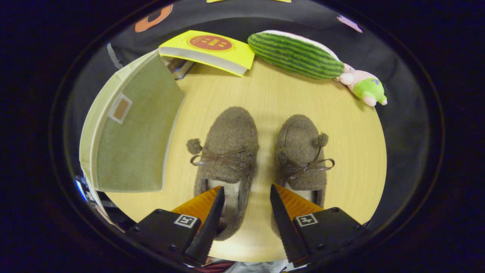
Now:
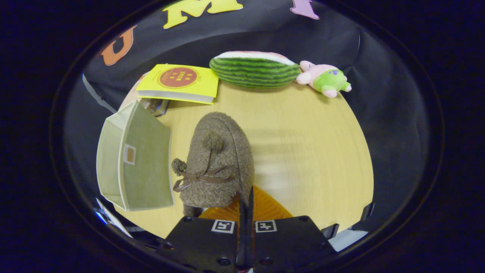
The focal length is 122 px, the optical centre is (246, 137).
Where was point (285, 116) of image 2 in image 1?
[323, 110]
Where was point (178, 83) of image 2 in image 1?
[209, 47]
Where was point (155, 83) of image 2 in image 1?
[183, 43]
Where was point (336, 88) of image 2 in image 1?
[375, 98]
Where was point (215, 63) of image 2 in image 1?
[257, 37]
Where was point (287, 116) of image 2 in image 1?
[325, 111]
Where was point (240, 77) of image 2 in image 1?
[284, 56]
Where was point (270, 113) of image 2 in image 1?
[309, 102]
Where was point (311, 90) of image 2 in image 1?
[349, 92]
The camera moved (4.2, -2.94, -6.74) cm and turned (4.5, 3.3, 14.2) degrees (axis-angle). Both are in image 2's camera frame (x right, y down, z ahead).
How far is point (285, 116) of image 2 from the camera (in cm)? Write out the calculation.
Match in image 1: (323, 110)
Lens distortion: too large to triangulate
Depth ~ 33.3 cm
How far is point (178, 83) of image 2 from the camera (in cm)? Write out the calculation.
Match in image 1: (209, 47)
Lens distortion: too large to triangulate
Depth ~ 30.1 cm
